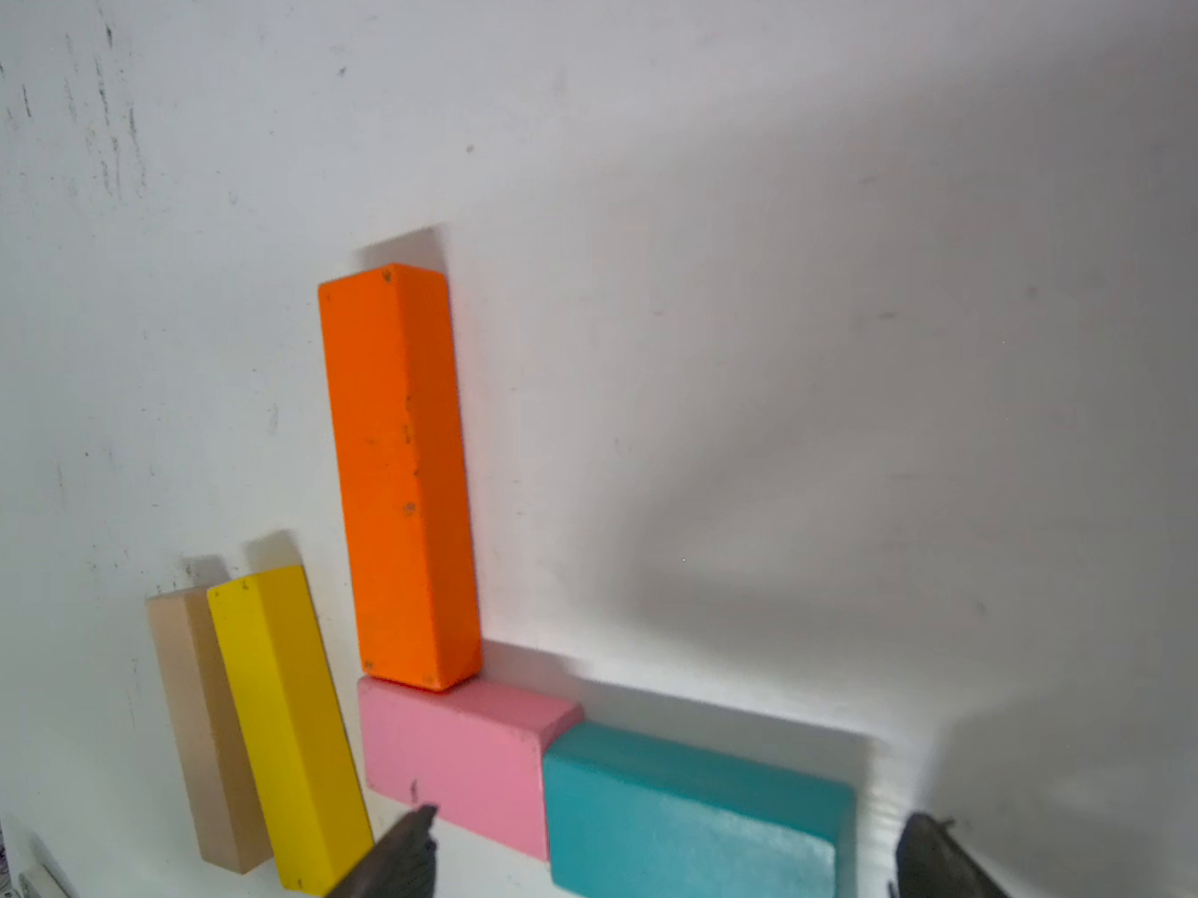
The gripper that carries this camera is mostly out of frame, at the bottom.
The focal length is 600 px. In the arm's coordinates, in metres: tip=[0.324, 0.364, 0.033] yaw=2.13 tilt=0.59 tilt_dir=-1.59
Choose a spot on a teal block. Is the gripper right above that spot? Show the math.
Teal block: pixel (695, 844)
Spot straight below the gripper: (704, 818)
Gap right in the image ≈ -0.002 m
Gap up in the image ≈ -0.005 m
Image right, in the arm's axes = (cos(yaw), sin(yaw)) = (cos(2.13), sin(2.13)) = (-0.531, 0.848)
Image up, in the arm's axes = (-sin(yaw), cos(yaw)) = (-0.848, -0.531)
Move = gap right · image right + gap up · image up = -0.002 · (-0.531, 0.848) + (-0.005) · (-0.848, -0.531) = (0.005, 0.001) m
Goal = tip + move = (0.324, 0.364) + (0.005, 0.001) = (0.329, 0.365) m
Distance to move = √(0.005² + 0.001²) = 0.005 m
Lined up (within 0.02 m)? 0.005 < 0.02, so yes
